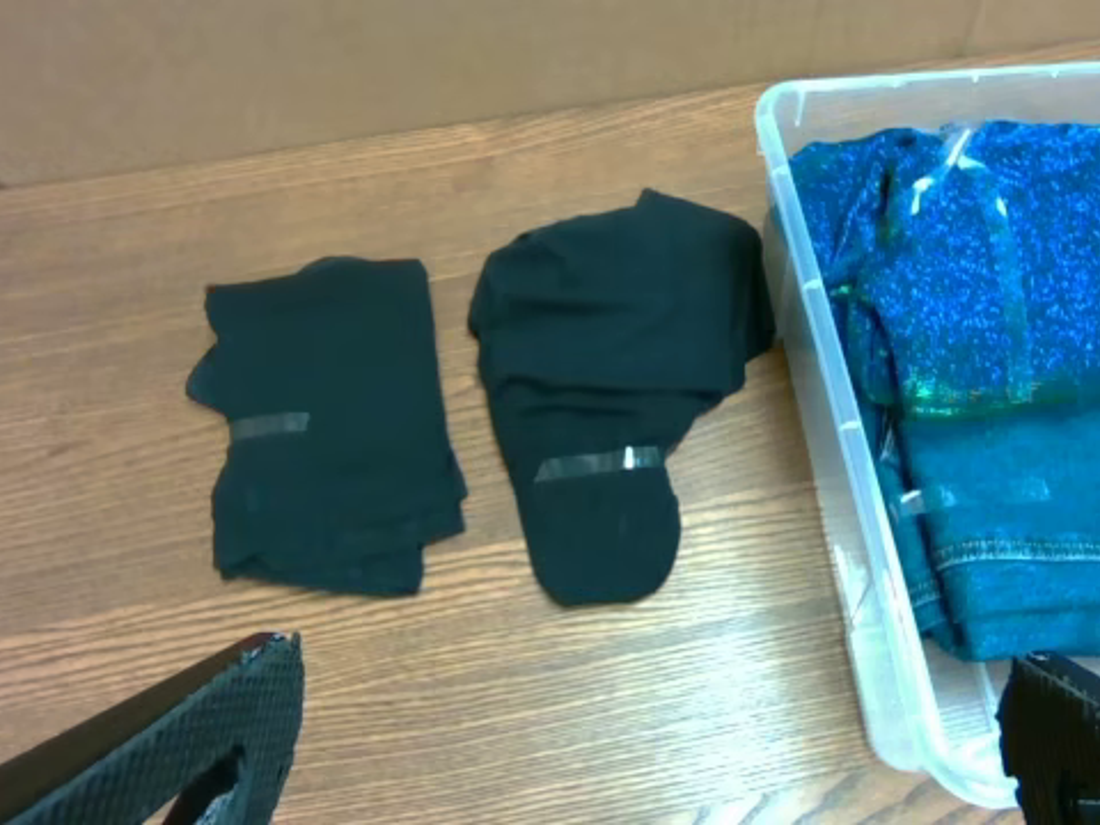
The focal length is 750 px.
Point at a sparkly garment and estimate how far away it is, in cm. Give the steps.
Location: (1000, 230)
Edge pixels: (988, 122), (1009, 406)
Size in the image = √((1009 − 988)² + (406 − 122)²) = 285 px
Physical size ≈ 15.9 cm
Distance from the camera = focal length × physical size / size in the image = 750 × 15.9 / 285 = 41.8 cm
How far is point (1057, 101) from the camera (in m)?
0.466
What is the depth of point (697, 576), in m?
0.434
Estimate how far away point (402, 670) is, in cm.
40.8
